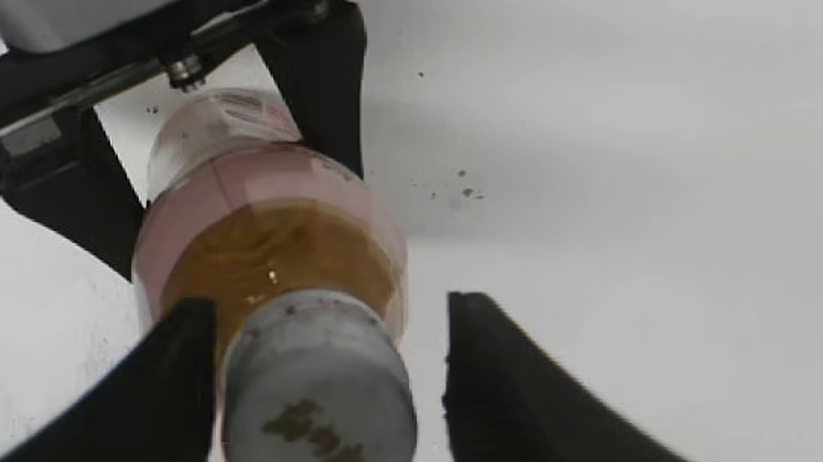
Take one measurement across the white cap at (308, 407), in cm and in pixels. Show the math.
Actual span: about 2.8 cm
Edges: (225, 407), (413, 407)
Apparent span = 413 - 225 = 188 px
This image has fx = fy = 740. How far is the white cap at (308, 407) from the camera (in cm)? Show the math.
Distance = focal length * actual span / apparent span = 740 * 2.8 / 188 = 11.0 cm
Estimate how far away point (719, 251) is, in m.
0.373
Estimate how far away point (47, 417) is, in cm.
33.0
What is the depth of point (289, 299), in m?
0.122
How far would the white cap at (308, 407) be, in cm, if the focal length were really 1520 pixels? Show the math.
Distance = focal length * actual span / apparent span = 1520 * 2.8 / 188 = 22.6 cm
